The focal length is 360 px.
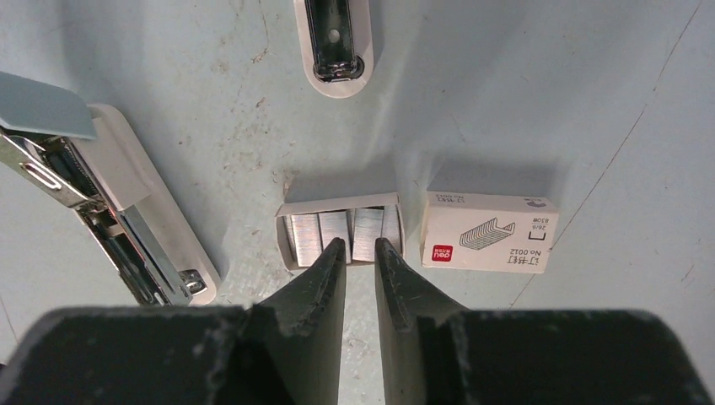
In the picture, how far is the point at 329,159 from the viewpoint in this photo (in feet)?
0.532

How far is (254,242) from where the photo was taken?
18.1cm

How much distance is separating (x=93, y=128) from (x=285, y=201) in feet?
0.265

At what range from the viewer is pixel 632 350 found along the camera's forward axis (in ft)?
0.105

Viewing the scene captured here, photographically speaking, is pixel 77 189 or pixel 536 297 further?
pixel 536 297

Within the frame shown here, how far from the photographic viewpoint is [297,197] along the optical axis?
17.0 centimetres

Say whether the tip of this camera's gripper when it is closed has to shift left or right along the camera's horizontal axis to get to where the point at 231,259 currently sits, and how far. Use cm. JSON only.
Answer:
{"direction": "left", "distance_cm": 6.5}

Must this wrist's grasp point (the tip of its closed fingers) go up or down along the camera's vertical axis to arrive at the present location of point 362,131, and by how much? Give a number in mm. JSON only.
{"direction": "up", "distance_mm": 49}

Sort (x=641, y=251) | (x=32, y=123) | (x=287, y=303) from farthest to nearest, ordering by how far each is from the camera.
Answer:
(x=641, y=251) → (x=32, y=123) → (x=287, y=303)

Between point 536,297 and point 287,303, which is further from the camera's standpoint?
point 536,297

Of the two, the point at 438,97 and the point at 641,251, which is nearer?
the point at 438,97

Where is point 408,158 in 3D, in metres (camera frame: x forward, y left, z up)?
(0.160, -0.021, 0.020)

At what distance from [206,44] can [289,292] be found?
11.2 centimetres

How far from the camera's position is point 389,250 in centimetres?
12.6

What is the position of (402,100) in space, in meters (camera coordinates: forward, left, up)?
(0.151, -0.017, 0.042)

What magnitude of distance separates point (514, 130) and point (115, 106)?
6.81 inches

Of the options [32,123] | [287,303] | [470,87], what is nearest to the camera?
[287,303]

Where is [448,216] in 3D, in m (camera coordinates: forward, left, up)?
(0.153, -0.037, -0.006)

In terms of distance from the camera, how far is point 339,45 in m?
0.129

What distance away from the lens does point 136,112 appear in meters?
0.158

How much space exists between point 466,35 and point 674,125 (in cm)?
9.6

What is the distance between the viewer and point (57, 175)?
0.130 metres

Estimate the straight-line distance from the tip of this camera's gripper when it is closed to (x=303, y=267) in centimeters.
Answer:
3.6

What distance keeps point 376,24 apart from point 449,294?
132 millimetres

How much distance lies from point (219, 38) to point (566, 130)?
0.148 m

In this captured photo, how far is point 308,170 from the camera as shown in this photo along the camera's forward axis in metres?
0.165

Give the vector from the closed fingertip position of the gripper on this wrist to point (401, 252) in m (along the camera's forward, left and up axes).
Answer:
(0.018, -0.020, -0.005)
